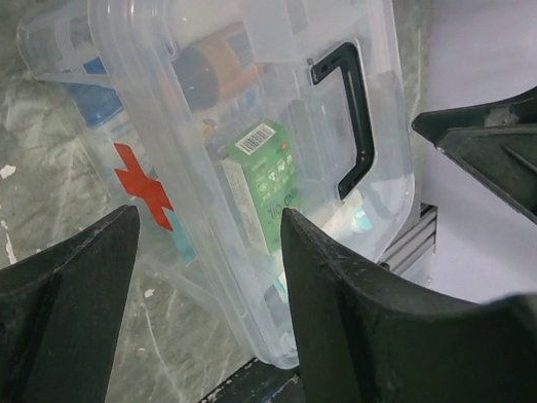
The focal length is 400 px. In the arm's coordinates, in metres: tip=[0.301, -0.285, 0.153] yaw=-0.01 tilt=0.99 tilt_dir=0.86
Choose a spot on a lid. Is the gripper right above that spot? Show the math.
Lid: at (268, 113)
Spot straight below the gripper: (198, 208)
Error right in the picture: about 0.042 m
Error up in the picture: about 0.035 m
Picture right, in the arm's axes = (cos(yaw), sin(yaw)) = (cos(-0.01), sin(-0.01)) = (1.000, -0.010)
Picture up, in the arm's axes = (-sin(yaw), cos(yaw)) = (0.010, 1.000)
Move = error right * picture right + error up * picture up = 0.042 * (1.000, -0.010) + 0.035 * (0.010, 1.000) = (0.042, 0.035) m
Target = tip + move = (0.301, -0.285) + (0.042, 0.035) = (0.343, -0.250) m
Distance to move = sqrt(0.042^2 + 0.035^2) = 0.055 m
Lined up (within 0.02 m)? 0.055 >= 0.02, so no
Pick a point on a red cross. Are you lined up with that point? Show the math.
Red cross: at (142, 187)
Spot straight below the gripper: (198, 208)
Error right in the picture: about 0.015 m (measured parallel to the ground, though from here the point appears left of the landing spot)
Error up in the picture: about -0.006 m (measured parallel to the ground, though from here the point appears above the landing spot)
Picture right, in the arm's axes = (cos(yaw), sin(yaw)) = (cos(-0.01), sin(-0.01)) = (1.000, -0.010)
Picture up, in the arm's axes = (-sin(yaw), cos(yaw)) = (0.010, 1.000)
Move = error right * picture right + error up * picture up = 0.015 * (1.000, -0.010) + (-0.006) * (0.010, 1.000) = (0.015, -0.006) m
Target = tip + move = (0.301, -0.285) + (0.015, -0.006) = (0.316, -0.291) m
Distance to move = sqrt(0.015^2 + (-0.006)^2) = 0.016 m
Lined up (within 0.02 m)? 0.016 < 0.02, so yes
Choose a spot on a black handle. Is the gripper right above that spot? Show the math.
Black handle: at (345, 59)
Spot straight below the gripper: (198, 208)
Error right in the picture: about 0.091 m
Error up in the picture: about 0.062 m
Picture right, in the arm's axes = (cos(yaw), sin(yaw)) = (cos(-0.01), sin(-0.01)) = (1.000, -0.010)
Picture up, in the arm's axes = (-sin(yaw), cos(yaw)) = (0.010, 1.000)
Move = error right * picture right + error up * picture up = 0.091 * (1.000, -0.010) + 0.062 * (0.010, 1.000) = (0.092, 0.061) m
Target = tip + move = (0.301, -0.285) + (0.092, 0.061) = (0.393, -0.224) m
Distance to move = sqrt(0.092^2 + 0.061^2) = 0.110 m
Lined up (within 0.02 m)? 0.110 >= 0.02, so no
